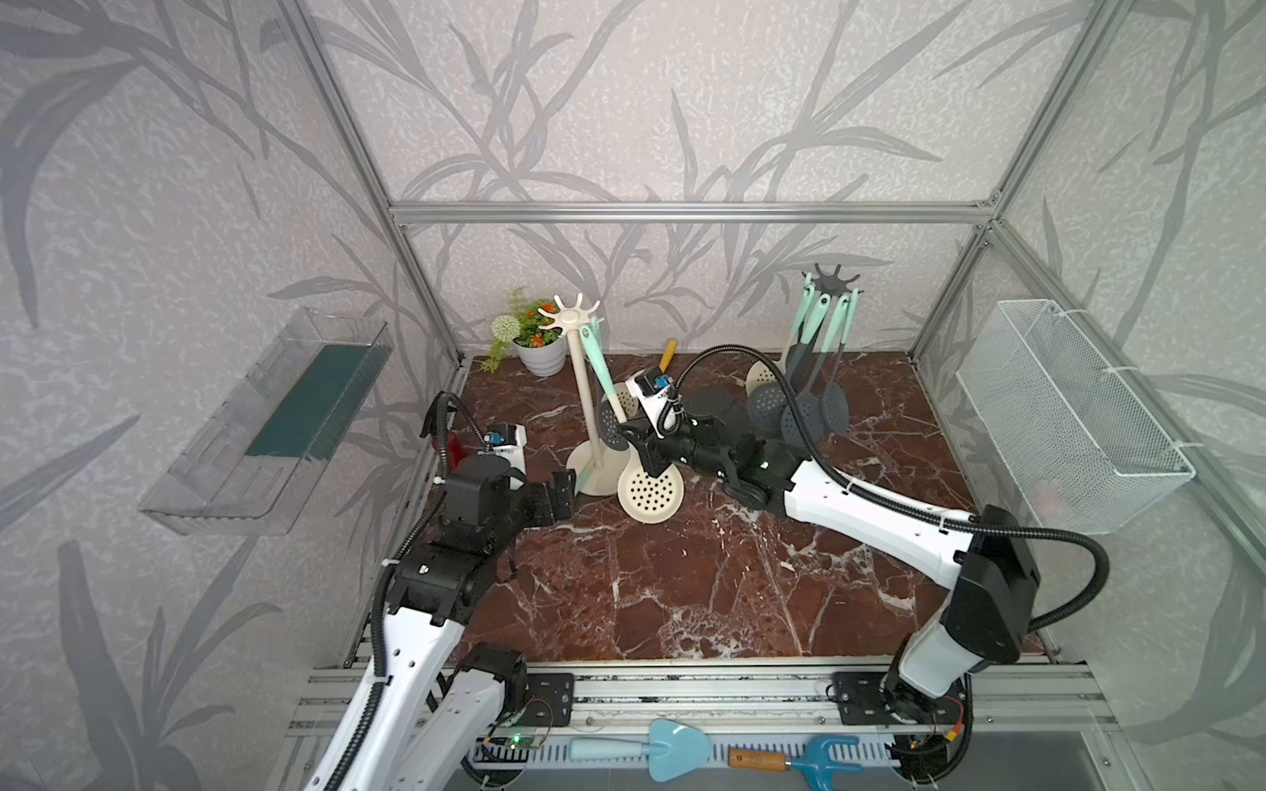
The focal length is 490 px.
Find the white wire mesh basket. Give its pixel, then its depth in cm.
(1087, 445), 63.0 cm
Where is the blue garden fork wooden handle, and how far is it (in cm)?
(815, 768), 68.3 cm
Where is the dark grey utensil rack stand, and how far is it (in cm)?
(840, 285), 77.5 cm
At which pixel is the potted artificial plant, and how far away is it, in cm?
(540, 351), 109.0 cm
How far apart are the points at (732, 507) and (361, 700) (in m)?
0.674
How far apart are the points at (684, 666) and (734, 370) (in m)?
0.667
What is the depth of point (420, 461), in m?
1.088
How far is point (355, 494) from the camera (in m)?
0.892
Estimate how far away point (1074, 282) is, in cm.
80.7
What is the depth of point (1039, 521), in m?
0.731
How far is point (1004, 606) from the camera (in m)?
0.430
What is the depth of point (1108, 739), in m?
0.725
